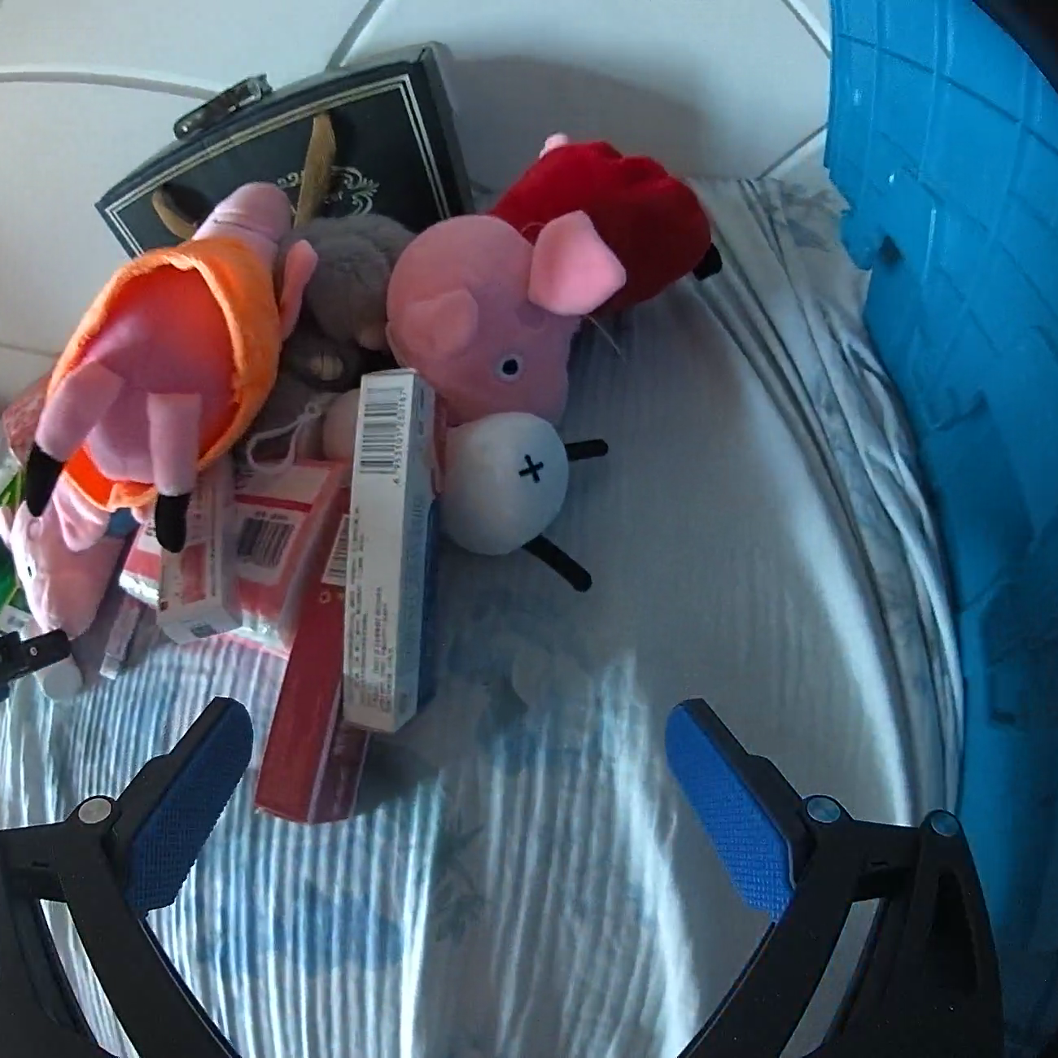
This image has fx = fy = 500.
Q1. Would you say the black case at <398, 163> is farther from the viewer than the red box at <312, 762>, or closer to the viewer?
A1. farther

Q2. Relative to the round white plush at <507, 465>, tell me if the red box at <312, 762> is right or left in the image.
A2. left

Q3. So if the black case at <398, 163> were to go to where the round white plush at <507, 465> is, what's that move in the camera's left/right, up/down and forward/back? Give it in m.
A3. right by 0.060, down by 0.234 and back by 0.076

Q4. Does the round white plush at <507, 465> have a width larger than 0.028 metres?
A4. yes

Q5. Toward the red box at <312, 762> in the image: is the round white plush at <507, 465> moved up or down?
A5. down

